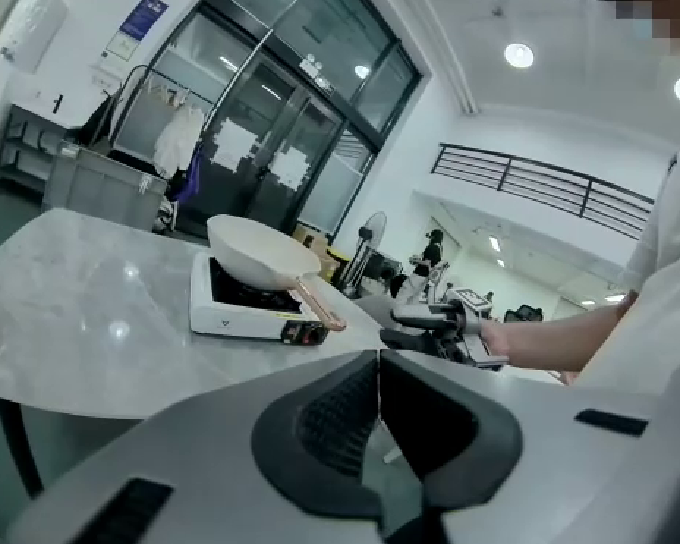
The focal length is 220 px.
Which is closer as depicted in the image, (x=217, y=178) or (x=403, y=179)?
(x=217, y=178)

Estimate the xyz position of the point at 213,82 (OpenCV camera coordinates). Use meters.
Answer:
(-1.506, -2.027, 1.830)

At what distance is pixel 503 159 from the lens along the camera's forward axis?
9.995ft

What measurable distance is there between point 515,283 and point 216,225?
6.824 m

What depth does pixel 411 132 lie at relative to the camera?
11.151 ft

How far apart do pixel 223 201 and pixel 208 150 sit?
646 mm

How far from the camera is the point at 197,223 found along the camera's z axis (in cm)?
254.2

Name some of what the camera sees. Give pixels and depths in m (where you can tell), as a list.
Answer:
- stove [239,313]: 0.424 m
- pan [254,254]

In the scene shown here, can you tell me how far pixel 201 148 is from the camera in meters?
1.922

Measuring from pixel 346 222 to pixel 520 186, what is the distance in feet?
10.273

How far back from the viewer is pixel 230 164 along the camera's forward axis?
7.941ft

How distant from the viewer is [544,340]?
9.92 inches

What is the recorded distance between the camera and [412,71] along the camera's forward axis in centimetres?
310.3

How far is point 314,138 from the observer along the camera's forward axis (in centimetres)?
283.7

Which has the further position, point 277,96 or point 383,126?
point 383,126

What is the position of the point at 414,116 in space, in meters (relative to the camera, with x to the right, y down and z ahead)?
(1.268, -2.806, 3.259)

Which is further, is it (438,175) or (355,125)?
(438,175)

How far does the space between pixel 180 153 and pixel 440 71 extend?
4500 mm
